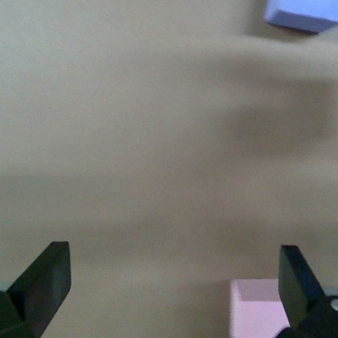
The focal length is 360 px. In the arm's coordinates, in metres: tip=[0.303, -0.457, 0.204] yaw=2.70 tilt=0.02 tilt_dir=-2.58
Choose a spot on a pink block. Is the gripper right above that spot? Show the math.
Pink block: at (258, 312)
Spot straight below the gripper: (186, 173)
Offset right in the picture ≈ 0.066 m
Offset up in the picture ≈ -0.125 m
Picture right, in the arm's axes = (cos(yaw), sin(yaw)) = (cos(2.70), sin(2.70)) = (-0.904, 0.427)
Picture up, in the arm's axes = (-sin(yaw), cos(yaw)) = (-0.427, -0.904)
Move = offset right * picture right + offset up * picture up = 0.066 * (-0.904, 0.427) + (-0.125) * (-0.427, -0.904) = (-0.006, 0.141) m
Goal = tip + move = (0.303, -0.457) + (-0.006, 0.141) = (0.297, -0.316) m
Distance to move = sqrt((-0.006)^2 + 0.141^2) = 0.141 m
Lined up (within 0.02 m)? 0.141 >= 0.02, so no
